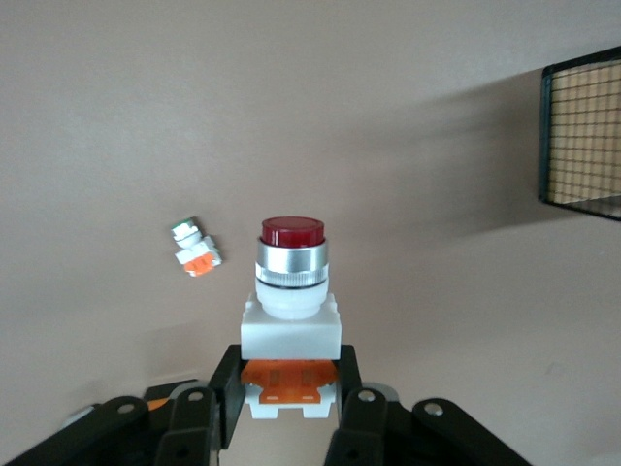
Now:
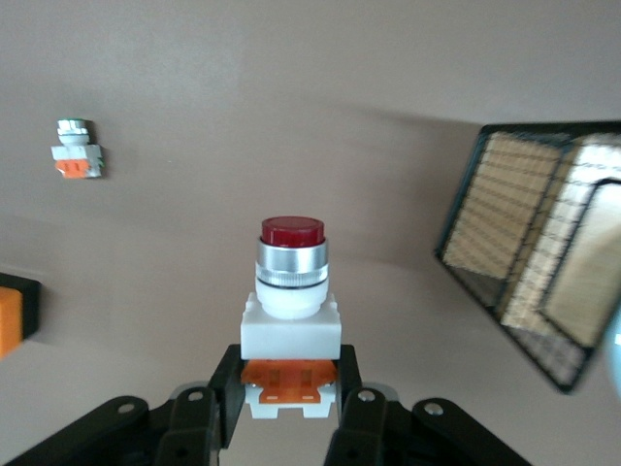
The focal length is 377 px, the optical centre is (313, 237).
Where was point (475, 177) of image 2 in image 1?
[556, 115]
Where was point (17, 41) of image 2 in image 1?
[109, 175]
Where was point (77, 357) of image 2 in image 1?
[253, 432]
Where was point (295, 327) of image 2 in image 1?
moved
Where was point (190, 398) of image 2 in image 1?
on the gripper
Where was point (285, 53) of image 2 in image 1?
[346, 82]
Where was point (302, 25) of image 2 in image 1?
[352, 51]
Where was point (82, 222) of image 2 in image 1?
[217, 309]
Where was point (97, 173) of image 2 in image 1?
[220, 260]
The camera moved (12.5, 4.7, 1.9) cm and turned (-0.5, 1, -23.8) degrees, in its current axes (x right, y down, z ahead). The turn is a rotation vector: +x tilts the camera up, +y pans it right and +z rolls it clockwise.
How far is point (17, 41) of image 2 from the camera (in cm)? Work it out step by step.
Same point in image 1: (109, 175)
Lens distortion: small
Without the rotation = (109, 175) rotated by (0.5, -1, 23.8) degrees = (144, 92)
Shift in x = 144 - 17 = 127 px
Pixels from centre = 144 - 313 = -169 px
Depth = (focal length * move right - pixels from centre * move ahead) / shift = (377 * 12.5 - (-169) * 1.9) / 127 = (4712.5 - (-321.1)) / 127 = 5033.6 / 127 = 39.6 cm
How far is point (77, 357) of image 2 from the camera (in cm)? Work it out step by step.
Same point in image 1: (253, 432)
Lens distortion: small
Without the rotation = (253, 432) rotated by (0.5, -1, 23.8) degrees = (174, 387)
Shift in x = 174 - 77 = 97 px
Pixels from centre = 174 - 313 = -139 px
Depth = (focal length * move right - pixels from centre * move ahead) / shift = (377 * 12.5 - (-139) * 1.9) / 97 = (4712.5 - (-264.1)) / 97 = 4976.6 / 97 = 51.3 cm
